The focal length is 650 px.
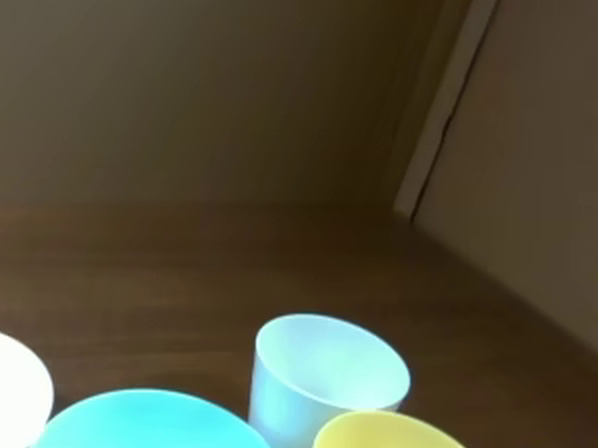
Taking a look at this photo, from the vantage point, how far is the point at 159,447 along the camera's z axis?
33.0 cm

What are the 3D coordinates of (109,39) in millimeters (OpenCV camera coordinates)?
(-173, -168, 574)

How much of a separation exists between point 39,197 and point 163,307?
0.207 metres

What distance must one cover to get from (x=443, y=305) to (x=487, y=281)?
92mm

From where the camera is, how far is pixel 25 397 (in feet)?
1.049

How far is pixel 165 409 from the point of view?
1.072 feet

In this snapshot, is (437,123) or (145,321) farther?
(437,123)

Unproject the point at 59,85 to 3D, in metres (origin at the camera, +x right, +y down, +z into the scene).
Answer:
(-0.219, -0.127, 0.568)

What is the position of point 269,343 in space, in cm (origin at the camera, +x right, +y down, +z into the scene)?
(-1.7, 6.2, 34.0)

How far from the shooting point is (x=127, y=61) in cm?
59.1

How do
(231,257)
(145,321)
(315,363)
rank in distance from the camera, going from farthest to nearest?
(231,257) > (145,321) > (315,363)

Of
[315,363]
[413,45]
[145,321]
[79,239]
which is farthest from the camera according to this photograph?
[413,45]

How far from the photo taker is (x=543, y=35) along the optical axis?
0.660 metres

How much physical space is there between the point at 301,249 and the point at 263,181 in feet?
0.367

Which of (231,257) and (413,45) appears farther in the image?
(413,45)

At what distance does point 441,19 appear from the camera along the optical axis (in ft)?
2.423

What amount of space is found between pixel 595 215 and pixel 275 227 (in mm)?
291

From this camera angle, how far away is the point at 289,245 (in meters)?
0.653

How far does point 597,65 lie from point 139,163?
1.391ft

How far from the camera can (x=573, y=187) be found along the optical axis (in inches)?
24.74

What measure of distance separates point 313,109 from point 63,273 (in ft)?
1.103

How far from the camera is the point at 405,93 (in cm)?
76.4

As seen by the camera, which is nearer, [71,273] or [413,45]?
[71,273]
